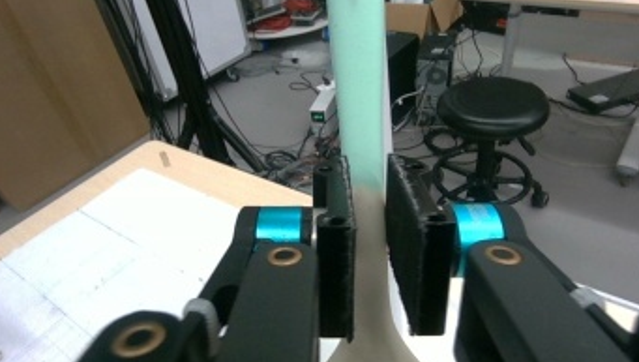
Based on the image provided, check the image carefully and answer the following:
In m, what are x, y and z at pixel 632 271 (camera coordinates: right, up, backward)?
(0.903, -0.260, -1.156)

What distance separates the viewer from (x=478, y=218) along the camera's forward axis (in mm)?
81

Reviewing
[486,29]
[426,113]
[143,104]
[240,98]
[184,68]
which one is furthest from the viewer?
[486,29]

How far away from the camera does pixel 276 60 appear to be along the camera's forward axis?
268.1 cm

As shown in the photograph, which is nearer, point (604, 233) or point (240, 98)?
point (604, 233)

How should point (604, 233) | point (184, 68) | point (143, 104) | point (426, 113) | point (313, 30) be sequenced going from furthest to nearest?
point (313, 30)
point (143, 104)
point (426, 113)
point (184, 68)
point (604, 233)

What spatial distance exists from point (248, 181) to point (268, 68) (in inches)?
80.92

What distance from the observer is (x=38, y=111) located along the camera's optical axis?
1.71 metres

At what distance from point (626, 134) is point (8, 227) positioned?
256.8 centimetres

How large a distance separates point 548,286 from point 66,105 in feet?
6.92

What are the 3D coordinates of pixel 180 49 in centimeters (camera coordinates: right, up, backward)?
(-48.1, 45.6, -141.3)

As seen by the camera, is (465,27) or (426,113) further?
(465,27)

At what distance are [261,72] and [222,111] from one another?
0.49 metres

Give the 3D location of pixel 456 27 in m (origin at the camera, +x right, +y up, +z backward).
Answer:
(0.858, 0.965, -2.523)

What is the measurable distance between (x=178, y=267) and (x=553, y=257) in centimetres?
113.0

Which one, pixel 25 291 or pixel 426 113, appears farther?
pixel 426 113

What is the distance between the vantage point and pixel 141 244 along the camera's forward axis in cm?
61.9

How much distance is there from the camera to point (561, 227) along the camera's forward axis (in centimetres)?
131.5

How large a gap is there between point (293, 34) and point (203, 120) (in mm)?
1364

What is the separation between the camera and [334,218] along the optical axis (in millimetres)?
76

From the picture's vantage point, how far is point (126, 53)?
77.81 inches

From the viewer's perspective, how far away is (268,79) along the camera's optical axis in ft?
8.15

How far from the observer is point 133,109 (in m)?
2.07
